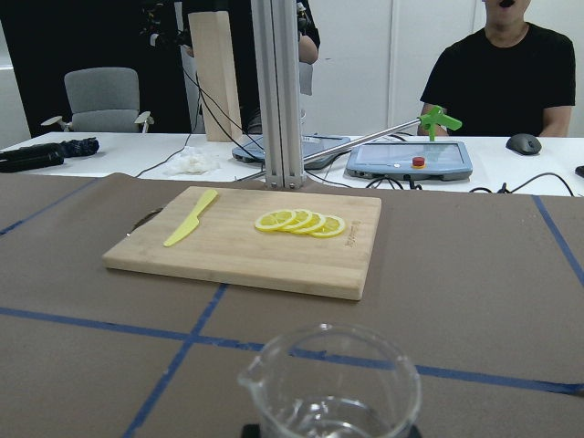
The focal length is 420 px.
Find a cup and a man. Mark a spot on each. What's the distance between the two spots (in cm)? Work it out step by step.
Cup: pixel (323, 380), depth ≈ 35.4 cm
Man: pixel (505, 79), depth ≈ 148.0 cm
Gap across the image ≈ 95.3 cm
Depth gap = 148.0 - 35.4 = 112.6 cm
Distance = sqrt(gap across the image^2 + depth gap^2) = sqrt(95.3^2 + 112.6^2) = 147.5 cm
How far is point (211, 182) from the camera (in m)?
0.78
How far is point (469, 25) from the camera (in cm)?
222.0
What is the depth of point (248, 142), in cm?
127.4
